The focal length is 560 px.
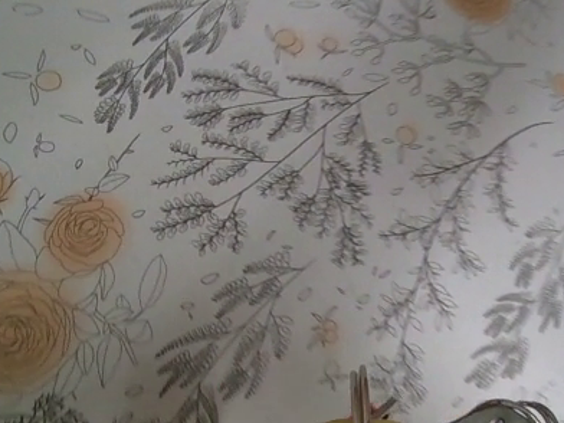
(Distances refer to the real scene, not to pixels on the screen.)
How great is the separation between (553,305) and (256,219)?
134mm

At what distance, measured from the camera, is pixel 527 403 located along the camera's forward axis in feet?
0.702

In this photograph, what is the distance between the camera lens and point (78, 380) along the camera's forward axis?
0.656ft

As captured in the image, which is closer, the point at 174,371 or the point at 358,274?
the point at 174,371

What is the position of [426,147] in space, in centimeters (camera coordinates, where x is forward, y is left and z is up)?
(24.9, -6.5, 2.9)

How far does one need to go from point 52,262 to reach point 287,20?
0.144 meters

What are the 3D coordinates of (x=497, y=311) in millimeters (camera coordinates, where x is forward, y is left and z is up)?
(227, -91, -42)

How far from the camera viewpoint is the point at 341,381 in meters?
0.210

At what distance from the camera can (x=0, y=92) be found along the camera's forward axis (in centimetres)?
23.2

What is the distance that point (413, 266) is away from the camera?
0.752 feet

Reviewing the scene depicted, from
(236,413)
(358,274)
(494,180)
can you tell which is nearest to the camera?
(236,413)

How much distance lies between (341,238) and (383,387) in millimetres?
62

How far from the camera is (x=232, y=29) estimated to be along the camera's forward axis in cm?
25.6

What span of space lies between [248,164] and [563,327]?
0.152 m

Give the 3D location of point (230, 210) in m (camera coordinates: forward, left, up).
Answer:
(0.228, 0.020, 0.000)

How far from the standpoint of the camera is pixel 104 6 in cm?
25.1

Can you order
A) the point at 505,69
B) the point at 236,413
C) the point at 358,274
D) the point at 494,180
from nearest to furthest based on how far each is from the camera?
the point at 236,413 < the point at 358,274 < the point at 494,180 < the point at 505,69

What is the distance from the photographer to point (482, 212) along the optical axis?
0.242 metres

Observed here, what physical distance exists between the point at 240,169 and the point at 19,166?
82 mm

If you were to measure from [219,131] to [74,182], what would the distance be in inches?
2.33

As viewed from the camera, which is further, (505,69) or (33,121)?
(505,69)

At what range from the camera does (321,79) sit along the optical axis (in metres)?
0.254

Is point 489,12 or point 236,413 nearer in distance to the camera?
point 236,413
